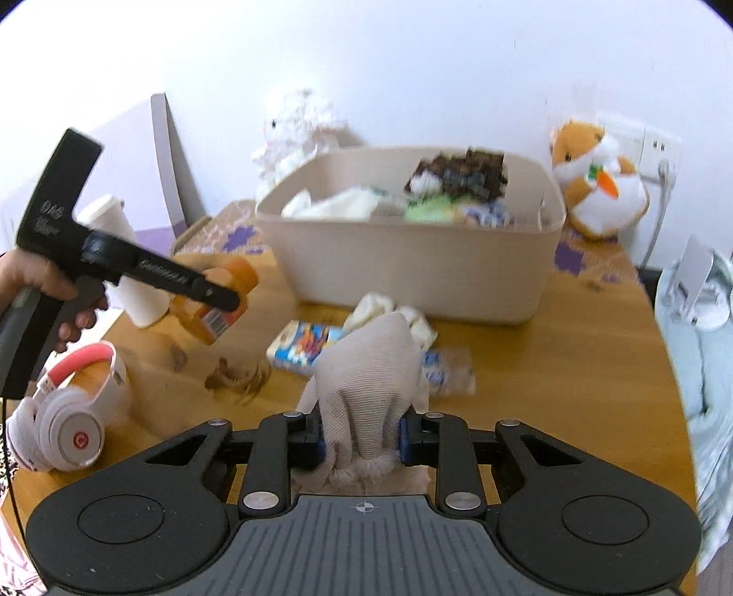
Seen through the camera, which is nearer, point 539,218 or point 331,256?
point 331,256

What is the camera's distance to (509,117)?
416 millimetres

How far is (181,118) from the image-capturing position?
20.49 inches

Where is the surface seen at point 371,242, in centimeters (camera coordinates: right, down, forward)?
(0.1, -6.7, 27.9)

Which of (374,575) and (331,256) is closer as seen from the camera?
(374,575)

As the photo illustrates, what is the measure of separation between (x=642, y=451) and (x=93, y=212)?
1.949 ft

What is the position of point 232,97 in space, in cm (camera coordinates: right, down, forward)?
(-25.1, -40.7, 48.2)

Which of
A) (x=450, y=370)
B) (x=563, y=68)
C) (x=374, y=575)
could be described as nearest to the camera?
(x=374, y=575)

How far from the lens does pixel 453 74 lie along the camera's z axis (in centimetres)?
39.3

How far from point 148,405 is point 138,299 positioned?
147 millimetres

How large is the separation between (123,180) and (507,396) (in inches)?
32.09

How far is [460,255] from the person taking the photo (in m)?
0.266

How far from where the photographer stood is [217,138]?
1.795 ft

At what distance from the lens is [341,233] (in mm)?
281

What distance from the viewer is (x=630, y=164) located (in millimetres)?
337

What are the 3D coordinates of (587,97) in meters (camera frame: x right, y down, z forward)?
(0.325, -0.336, 0.348)

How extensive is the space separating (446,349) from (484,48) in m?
0.429

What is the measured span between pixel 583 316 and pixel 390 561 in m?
0.360

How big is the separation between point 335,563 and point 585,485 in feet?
0.170

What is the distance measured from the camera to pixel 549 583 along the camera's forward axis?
0.034m

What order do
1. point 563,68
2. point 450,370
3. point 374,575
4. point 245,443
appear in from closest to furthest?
point 374,575 < point 245,443 < point 450,370 < point 563,68

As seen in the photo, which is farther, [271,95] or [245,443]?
[271,95]

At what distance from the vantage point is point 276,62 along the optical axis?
0.424 metres
